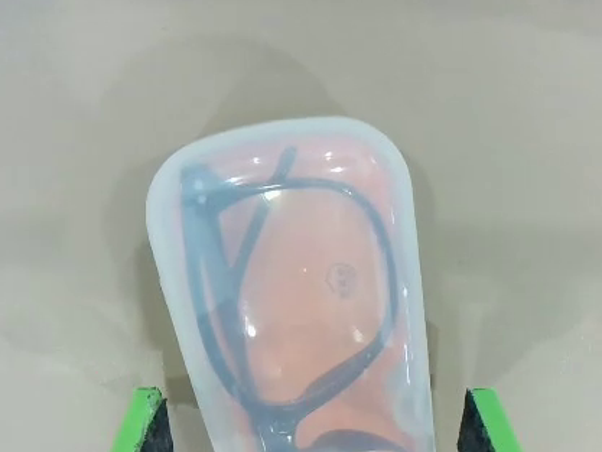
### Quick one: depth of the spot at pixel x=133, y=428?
11.6 cm

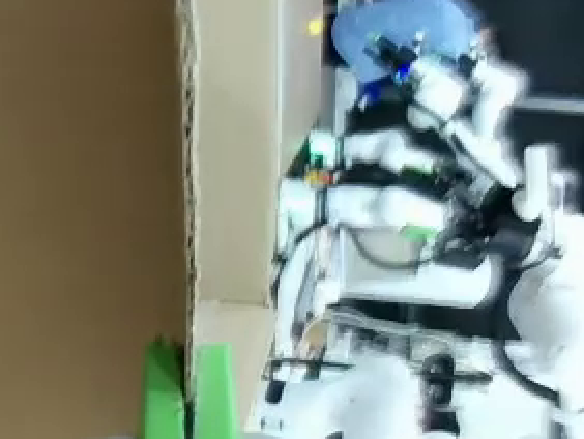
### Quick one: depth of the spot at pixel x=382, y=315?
481.1 cm

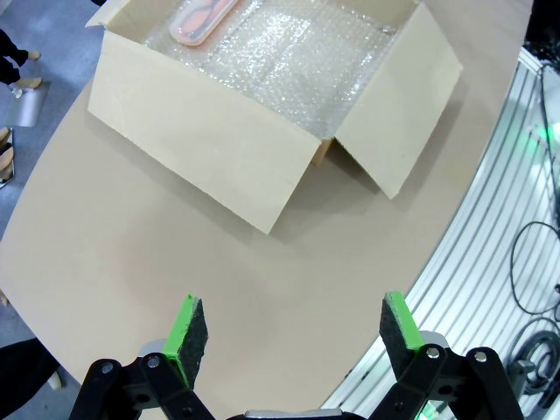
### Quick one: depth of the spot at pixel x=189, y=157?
37.2 cm

